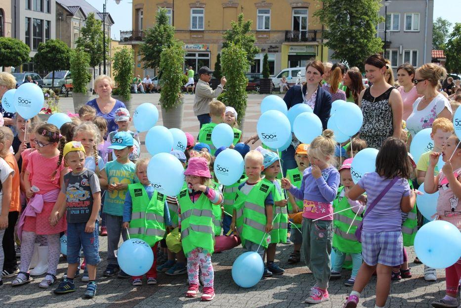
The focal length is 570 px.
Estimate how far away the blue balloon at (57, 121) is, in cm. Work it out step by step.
Endpoints: (48, 123), (64, 113)
Physical span ≈ 24.3 cm
Span in the image = sqrt((64 - 48)^2 + (123 - 113)^2) = 19 px
Depth = focal length * physical span / span in the image = 570 * 24.3 / 19 = 729.0 cm
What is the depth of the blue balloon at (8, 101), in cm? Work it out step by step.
Endpoints: (10, 89), (9, 113)
Physical span ≈ 30.2 cm
Span in the image = sqrt((10 - 9)^2 + (113 - 89)^2) = 24 px
Depth = focal length * physical span / span in the image = 570 * 30.2 / 24 = 717.2 cm
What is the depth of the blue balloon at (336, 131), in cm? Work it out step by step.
Endpoints: (330, 116), (348, 140)
Physical span ≈ 34.5 cm
Span in the image = sqrt((348 - 330)^2 + (140 - 116)^2) = 30 px
Depth = focal length * physical span / span in the image = 570 * 34.5 / 30 = 655.5 cm
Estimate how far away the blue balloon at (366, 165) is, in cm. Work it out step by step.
Endpoints: (363, 149), (356, 183)
Physical span ≈ 31.5 cm
Span in the image = sqrt((363 - 356)^2 + (183 - 149)^2) = 35 px
Depth = focal length * physical span / span in the image = 570 * 31.5 / 35 = 513.0 cm
